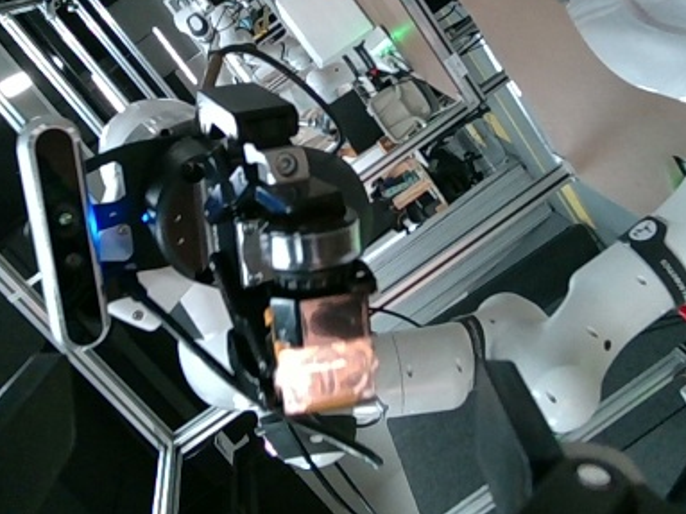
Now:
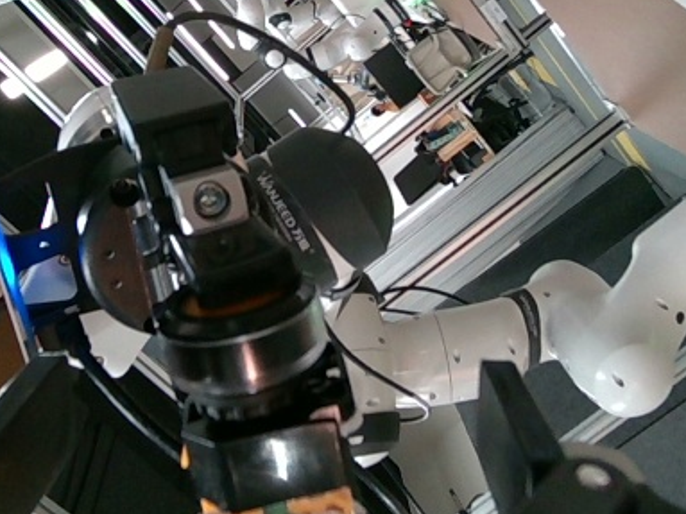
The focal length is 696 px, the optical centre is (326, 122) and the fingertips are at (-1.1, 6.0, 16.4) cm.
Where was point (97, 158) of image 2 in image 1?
[162, 148]
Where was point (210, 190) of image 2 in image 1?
[285, 158]
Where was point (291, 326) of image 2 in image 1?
[339, 234]
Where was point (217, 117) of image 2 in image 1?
[287, 114]
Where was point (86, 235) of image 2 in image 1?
[160, 203]
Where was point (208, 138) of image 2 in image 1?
[281, 127]
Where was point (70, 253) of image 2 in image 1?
[133, 222]
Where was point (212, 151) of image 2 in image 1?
[282, 136]
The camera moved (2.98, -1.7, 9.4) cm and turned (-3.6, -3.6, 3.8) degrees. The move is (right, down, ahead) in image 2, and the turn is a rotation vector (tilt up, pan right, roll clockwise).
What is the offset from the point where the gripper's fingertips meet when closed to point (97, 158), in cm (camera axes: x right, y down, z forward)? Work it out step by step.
Match in image 1: (162, 148)
Lens distortion: small
Corrected for the turn = (162, 148) rotated by (3.6, 3.6, -3.8) degrees = (208, 113)
Parallax in x = 208 - 97 = 111 px
Pixels from centre = 208 - 326 = -118 px
Depth = (focal length * move right - pixels from centre * move ahead) / parallax = (696 * 2.98 - (-118) * 9.4) / 111 = (2074.08 - (-1109.2)) / 111 = 3183.28 / 111 = 28.7 cm
Right of the camera = (x - centre x) * depth / focal length = (97 - 326) * 28.7 / 696 = -9.4 cm
Down from the camera = (y - centre y) * depth / focal length = (158 - 122) * 28.7 / 696 = 1.5 cm
Offset = (right, down, depth) - fingertips = (-9.4, 1.5, 28.7) - (-1.1, 6.0, 16.4) = (-8.3, -4.5, 12.3) cm
Would closing now pinch that exact spot? no
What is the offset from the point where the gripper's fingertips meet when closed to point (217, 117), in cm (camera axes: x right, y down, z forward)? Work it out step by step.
Match in image 1: (287, 114)
Lens distortion: small
Corrected for the turn = (287, 114) rotated by (3.6, 3.6, -3.8) degrees = (329, 71)
Parallax in x = 329 - 217 = 112 px
Pixels from centre = 329 - 326 = 3 px
Depth = (focal length * move right - pixels from centre * move ahead) / parallax = (696 * 2.98 - 3 * 9.4) / 112 = (2074.08 - 28.2) / 112 = 2045.88 / 112 = 18.3 cm
Right of the camera = (x - centre x) * depth / focal length = (217 - 326) * 18.3 / 696 = -2.9 cm
Down from the camera = (y - centre y) * depth / focal length = (117 - 122) * 18.3 / 696 = -0.1 cm
Offset = (right, down, depth) - fingertips = (-2.9, -0.1, 18.3) - (-1.1, 6.0, 16.4) = (-1.8, -6.1, 1.9) cm
Would closing now pinch that exact spot? no
